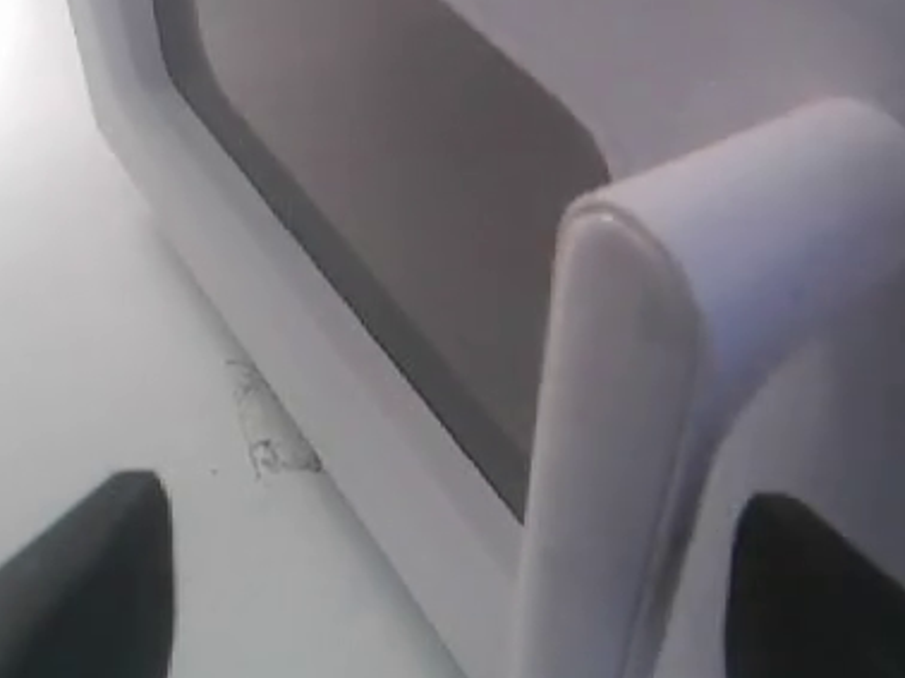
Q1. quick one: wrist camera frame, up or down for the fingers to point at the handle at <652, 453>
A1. Up.

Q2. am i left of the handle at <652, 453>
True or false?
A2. True.

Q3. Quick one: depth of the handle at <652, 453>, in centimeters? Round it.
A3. Approximately 11 centimetres.

